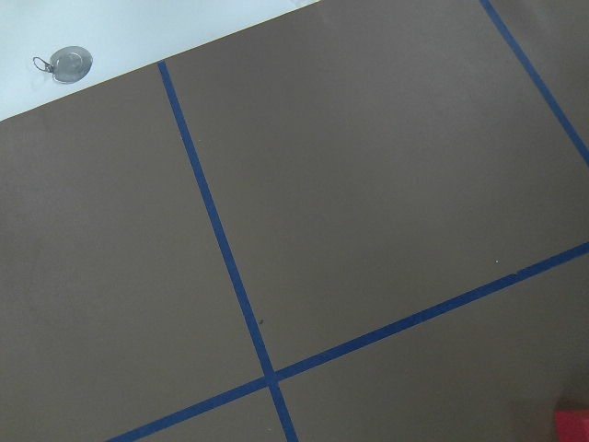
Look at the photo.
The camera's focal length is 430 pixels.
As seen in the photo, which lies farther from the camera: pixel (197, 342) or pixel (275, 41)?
pixel (275, 41)
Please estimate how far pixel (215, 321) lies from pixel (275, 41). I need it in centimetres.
34.3cm
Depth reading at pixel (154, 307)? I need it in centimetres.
45.0cm
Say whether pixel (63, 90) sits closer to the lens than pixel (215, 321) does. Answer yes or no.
no
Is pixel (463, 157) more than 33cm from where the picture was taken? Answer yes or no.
yes
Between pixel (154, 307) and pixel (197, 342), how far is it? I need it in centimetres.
6.0cm
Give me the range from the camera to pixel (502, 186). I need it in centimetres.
46.0cm
